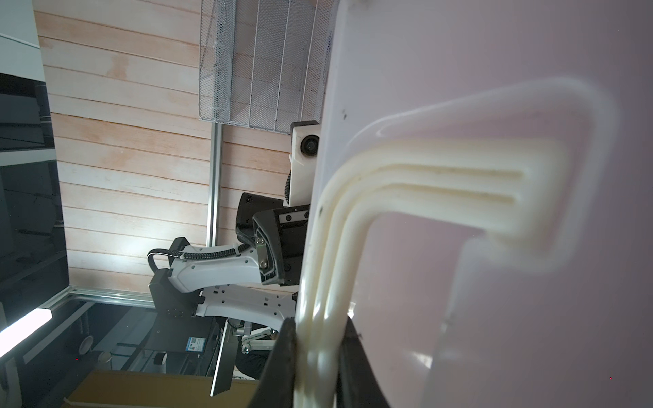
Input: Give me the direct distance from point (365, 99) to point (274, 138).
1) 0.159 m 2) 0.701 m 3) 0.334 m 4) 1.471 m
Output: 2)
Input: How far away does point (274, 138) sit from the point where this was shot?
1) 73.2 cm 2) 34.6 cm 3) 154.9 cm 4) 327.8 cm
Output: 1)
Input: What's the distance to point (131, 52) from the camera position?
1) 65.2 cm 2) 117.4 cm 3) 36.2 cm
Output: 1)
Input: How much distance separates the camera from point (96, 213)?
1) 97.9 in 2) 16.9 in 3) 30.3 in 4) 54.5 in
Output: 3)
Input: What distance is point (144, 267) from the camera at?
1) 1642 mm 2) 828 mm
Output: 2)
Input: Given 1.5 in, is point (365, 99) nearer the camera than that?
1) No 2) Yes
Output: 1)
